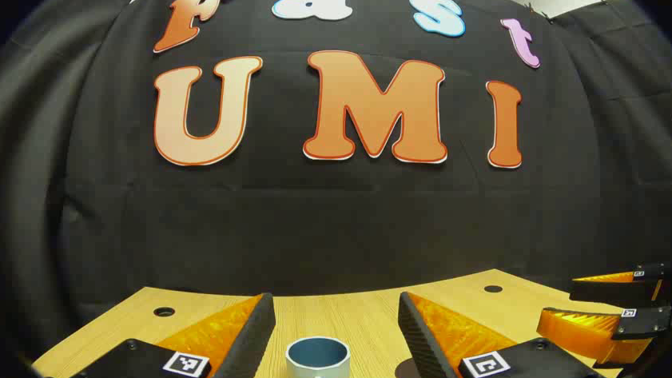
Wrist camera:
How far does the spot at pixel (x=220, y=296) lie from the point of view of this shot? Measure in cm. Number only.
63.3
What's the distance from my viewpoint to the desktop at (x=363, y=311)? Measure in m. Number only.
0.576
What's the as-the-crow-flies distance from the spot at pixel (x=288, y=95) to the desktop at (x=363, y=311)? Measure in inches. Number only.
26.8
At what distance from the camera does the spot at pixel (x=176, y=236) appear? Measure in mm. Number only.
647
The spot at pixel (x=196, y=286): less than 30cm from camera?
no
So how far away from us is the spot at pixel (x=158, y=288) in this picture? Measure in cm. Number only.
61.6
